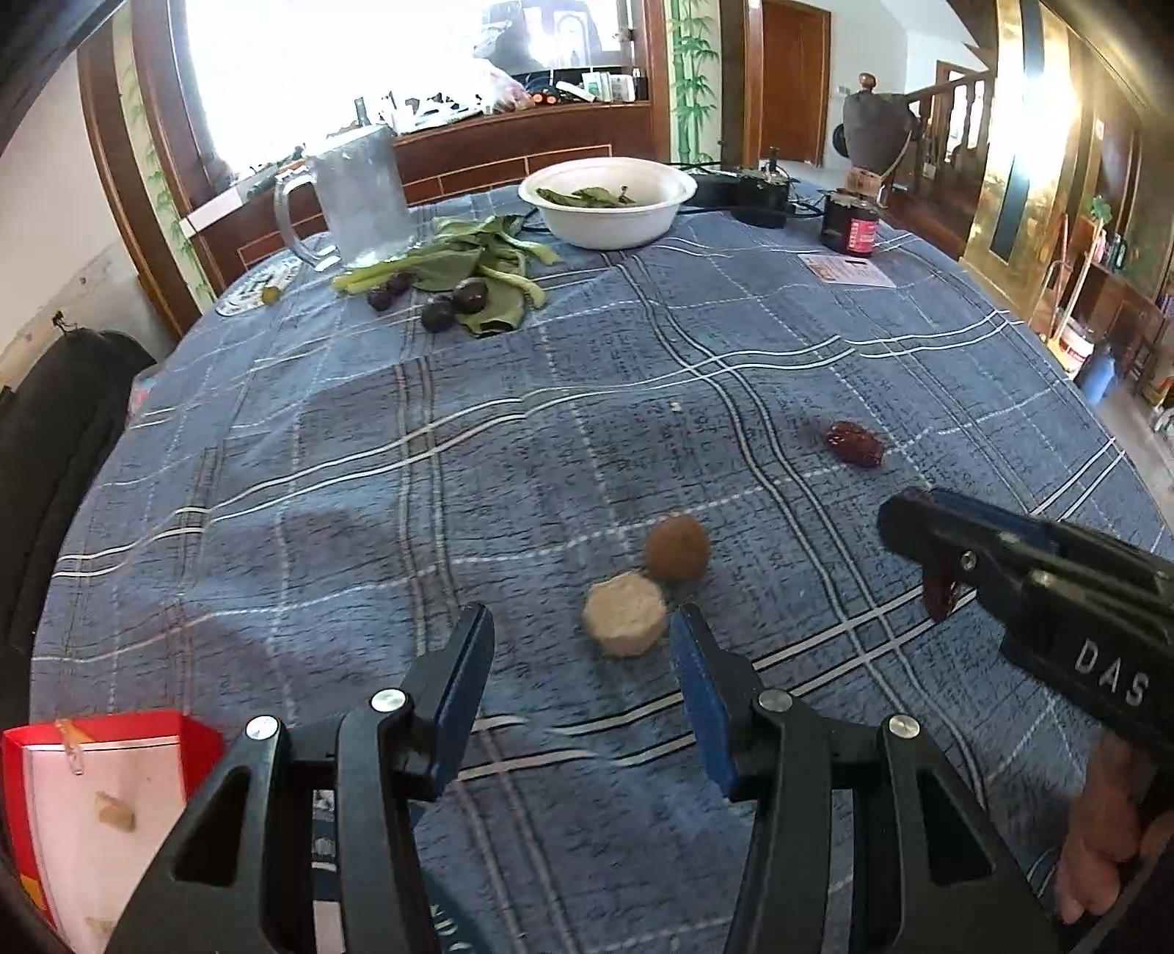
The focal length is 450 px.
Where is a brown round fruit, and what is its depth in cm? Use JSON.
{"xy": [679, 547], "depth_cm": 15.0}
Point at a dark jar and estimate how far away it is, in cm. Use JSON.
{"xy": [850, 221], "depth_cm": 31.3}
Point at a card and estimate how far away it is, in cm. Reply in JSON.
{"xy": [843, 268], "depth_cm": 31.4}
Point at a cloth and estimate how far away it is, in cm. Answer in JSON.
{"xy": [783, 379], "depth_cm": 22.1}
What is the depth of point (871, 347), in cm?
24.2
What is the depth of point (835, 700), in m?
0.127
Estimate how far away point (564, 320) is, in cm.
26.2
